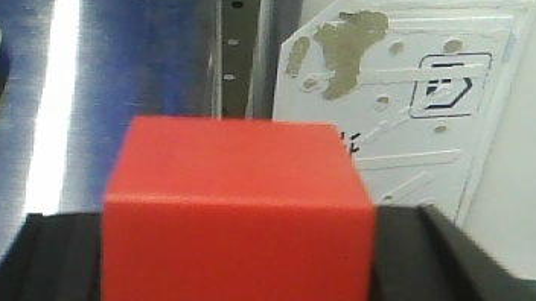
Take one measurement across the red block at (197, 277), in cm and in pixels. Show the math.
Physical span ≈ 3.2 cm
Opposite edges: (103, 274), (368, 284)
Apparent span = √((368 − 103)² + (284 − 274)²) = 265 px
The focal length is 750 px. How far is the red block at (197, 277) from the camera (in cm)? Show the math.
Depth = focal length × physical span / apparent span = 750 × 3.2 / 265 = 9.1 cm
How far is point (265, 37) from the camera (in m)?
0.93
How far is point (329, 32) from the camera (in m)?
0.88
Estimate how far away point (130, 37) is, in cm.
48.4
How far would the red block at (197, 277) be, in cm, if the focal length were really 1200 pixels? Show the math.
Depth = focal length × physical span / apparent span = 1200 × 3.2 / 265 = 14.5 cm
